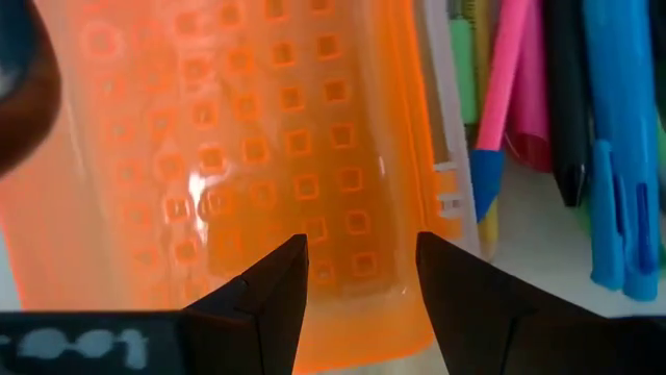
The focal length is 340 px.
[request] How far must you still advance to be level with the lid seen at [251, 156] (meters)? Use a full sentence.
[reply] Along the tool axis, the lid seen at [251, 156] sits beyond the tool tip by 0.034 m.
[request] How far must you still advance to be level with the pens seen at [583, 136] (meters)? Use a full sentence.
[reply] Along the tool axis, the pens seen at [583, 136] sits beyond the tool tip by 0.014 m.
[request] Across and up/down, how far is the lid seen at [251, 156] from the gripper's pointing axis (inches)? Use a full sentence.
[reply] The gripper should go 1.7 in to the left and 0.9 in up.
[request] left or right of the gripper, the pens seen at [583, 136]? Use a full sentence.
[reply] Compared with the jaws, the pens seen at [583, 136] is off to the right.
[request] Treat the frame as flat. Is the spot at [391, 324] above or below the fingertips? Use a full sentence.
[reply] The spot at [391, 324] appears below the fingertips in the frame.
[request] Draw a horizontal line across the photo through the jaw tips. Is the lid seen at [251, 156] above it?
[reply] Yes.
